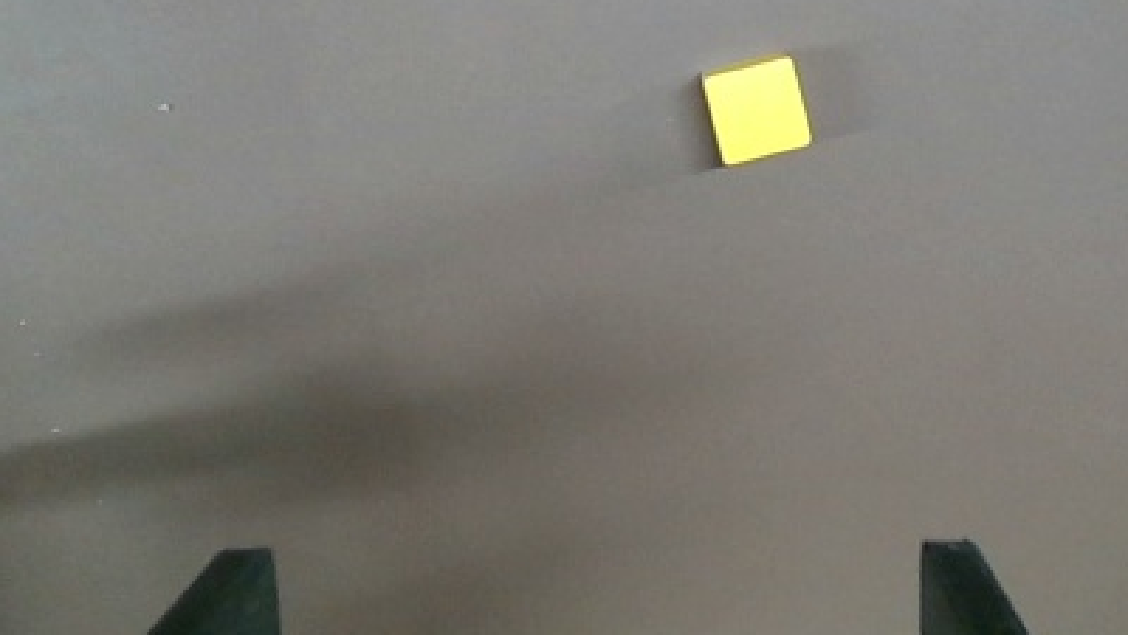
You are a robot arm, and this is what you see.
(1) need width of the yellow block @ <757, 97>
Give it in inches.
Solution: 2.0 inches.
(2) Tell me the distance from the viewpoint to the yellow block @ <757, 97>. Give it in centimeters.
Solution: 60.6 centimeters.
